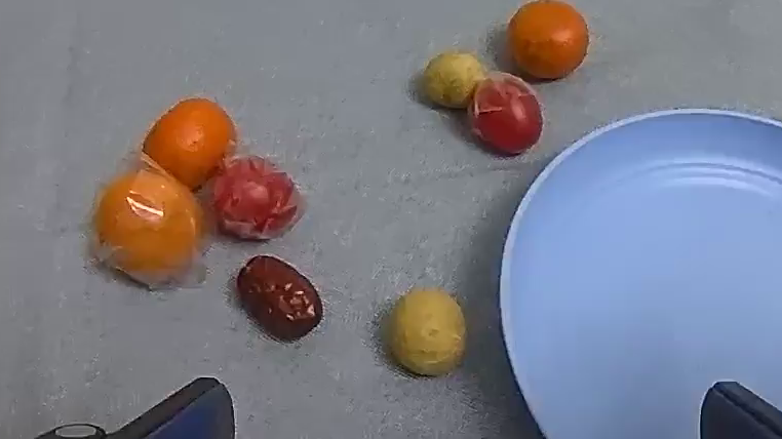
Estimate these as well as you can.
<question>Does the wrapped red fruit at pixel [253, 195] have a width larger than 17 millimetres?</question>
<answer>Yes.</answer>
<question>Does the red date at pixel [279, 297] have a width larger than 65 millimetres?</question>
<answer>No.</answer>
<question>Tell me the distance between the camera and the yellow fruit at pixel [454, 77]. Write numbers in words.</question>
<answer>Three hundred thirty-four millimetres.</answer>
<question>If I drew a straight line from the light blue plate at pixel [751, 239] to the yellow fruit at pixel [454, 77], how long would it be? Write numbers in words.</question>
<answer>One hundred forty-six millimetres.</answer>
